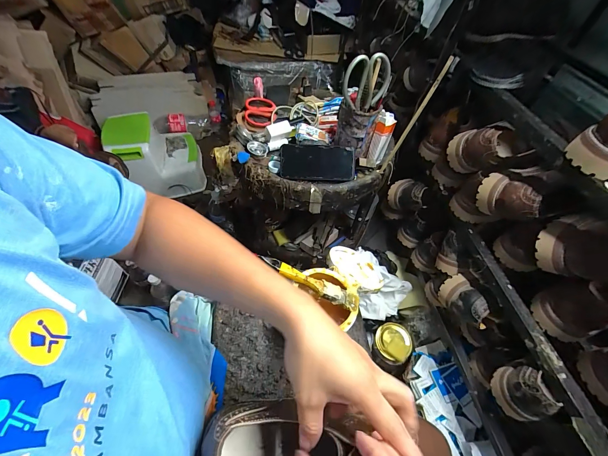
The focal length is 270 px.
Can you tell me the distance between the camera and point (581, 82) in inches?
23.74

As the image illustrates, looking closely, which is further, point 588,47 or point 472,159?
point 588,47

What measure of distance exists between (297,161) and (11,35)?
123.2 cm

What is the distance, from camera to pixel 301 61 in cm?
113.9

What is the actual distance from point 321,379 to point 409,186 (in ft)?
2.04

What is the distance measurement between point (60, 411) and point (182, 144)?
49.13 inches

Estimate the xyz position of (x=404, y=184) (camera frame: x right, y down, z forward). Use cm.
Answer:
(27.9, -12.2, 76.4)

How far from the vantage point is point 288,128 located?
25.70 inches

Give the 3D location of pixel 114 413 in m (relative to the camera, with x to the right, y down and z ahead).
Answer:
(-0.145, 0.143, 0.210)

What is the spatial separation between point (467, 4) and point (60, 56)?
5.017 feet

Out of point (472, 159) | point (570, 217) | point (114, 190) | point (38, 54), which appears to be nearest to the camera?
point (114, 190)

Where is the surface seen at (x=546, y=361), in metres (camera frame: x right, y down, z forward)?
(0.391, 0.215, 0.441)

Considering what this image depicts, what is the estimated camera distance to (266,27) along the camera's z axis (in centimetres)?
124.8

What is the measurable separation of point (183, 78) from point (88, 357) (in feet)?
4.71

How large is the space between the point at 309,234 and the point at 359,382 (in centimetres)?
57.2

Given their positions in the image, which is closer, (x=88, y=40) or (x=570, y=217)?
(x=570, y=217)

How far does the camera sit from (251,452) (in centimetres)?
30.0

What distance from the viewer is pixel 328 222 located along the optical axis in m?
0.81

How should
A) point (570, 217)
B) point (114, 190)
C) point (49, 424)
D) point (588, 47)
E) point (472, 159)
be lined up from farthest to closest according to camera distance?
point (588, 47) > point (472, 159) > point (570, 217) > point (114, 190) > point (49, 424)

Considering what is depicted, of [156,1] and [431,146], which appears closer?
[431,146]

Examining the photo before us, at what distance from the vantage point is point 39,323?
163 millimetres

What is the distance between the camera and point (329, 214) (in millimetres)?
819

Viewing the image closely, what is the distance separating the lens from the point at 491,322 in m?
0.59
